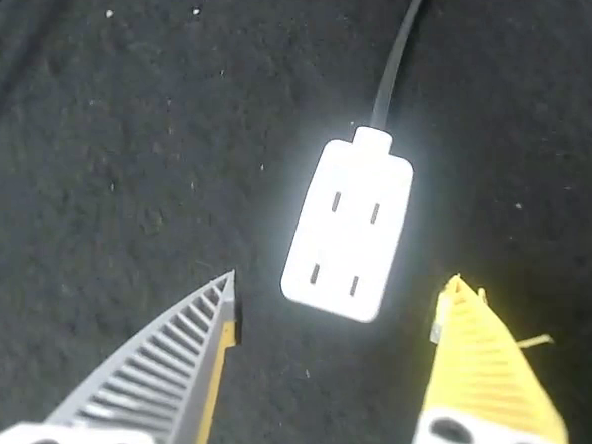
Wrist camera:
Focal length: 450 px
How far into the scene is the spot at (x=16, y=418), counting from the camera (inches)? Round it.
7

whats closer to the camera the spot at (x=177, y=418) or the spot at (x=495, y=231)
spot at (x=177, y=418)

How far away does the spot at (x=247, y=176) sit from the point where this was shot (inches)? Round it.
6

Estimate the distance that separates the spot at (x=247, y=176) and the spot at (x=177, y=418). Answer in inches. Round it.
4

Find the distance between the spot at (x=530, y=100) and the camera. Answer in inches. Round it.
6

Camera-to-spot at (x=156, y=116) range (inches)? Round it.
6

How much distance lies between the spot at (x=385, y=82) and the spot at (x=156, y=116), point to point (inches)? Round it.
3

